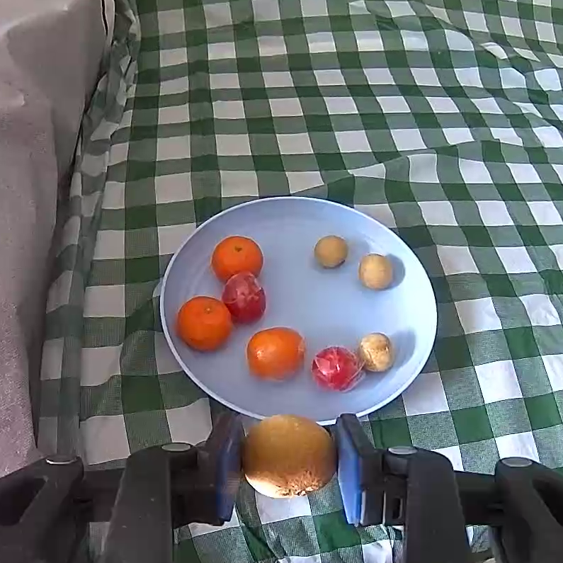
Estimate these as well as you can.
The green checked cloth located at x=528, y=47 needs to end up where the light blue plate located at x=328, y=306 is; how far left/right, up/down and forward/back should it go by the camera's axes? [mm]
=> left: 304, down: 357, back: 231
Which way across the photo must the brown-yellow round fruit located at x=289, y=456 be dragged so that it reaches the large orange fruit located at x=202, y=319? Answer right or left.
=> left
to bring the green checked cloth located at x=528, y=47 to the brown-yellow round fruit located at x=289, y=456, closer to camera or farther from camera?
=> closer
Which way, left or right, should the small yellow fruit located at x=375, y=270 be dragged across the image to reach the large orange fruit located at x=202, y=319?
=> left
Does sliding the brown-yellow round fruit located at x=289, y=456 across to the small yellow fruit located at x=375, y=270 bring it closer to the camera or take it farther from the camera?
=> farther
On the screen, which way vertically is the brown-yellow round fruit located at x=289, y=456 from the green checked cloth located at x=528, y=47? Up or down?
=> down
